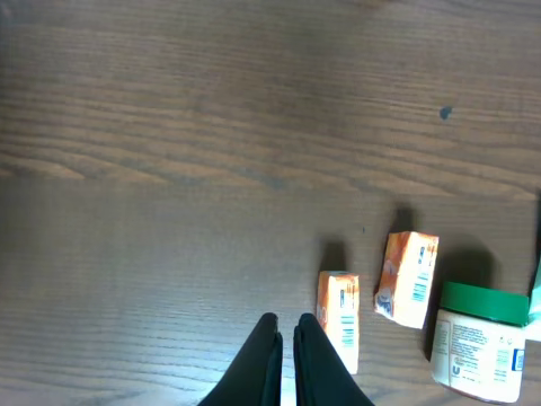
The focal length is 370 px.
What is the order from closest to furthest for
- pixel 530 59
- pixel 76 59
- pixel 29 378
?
pixel 29 378 → pixel 76 59 → pixel 530 59

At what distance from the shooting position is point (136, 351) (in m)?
0.319

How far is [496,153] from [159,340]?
14.41 inches

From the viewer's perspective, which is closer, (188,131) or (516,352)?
(516,352)

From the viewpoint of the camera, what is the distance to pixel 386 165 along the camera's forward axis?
0.349 metres

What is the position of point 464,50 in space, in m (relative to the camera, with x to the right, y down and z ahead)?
(0.201, -0.158, 0.368)

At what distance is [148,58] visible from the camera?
349mm

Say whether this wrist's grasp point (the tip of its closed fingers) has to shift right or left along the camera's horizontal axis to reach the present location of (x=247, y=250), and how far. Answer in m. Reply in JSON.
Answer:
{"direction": "left", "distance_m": 0.023}

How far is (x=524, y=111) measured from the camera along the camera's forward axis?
14.32 inches

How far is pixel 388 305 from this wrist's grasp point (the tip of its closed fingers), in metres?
0.229

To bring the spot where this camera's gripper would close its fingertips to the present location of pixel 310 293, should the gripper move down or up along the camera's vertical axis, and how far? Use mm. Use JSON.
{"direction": "down", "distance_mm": 49}

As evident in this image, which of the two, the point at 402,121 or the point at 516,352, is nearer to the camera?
the point at 516,352

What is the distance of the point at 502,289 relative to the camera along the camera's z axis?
34.2cm

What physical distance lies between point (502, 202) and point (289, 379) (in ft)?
0.870

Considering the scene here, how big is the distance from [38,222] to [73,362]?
0.408ft

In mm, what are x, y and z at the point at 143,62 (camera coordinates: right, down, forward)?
(-119, -132, 348)

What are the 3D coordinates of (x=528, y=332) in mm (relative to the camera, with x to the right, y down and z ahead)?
(237, 119, 324)

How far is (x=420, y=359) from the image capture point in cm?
33.1

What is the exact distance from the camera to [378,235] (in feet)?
1.119

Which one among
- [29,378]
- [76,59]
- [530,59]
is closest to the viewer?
[29,378]

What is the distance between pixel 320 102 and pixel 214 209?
144 mm

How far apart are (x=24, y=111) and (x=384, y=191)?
1.114ft

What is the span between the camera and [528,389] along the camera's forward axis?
1.092 feet

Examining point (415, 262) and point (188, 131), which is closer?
point (415, 262)

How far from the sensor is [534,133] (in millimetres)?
361

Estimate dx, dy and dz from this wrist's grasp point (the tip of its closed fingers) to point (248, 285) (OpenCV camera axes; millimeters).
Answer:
(-22, 41, 235)

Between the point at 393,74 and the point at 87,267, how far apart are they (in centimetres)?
34.0
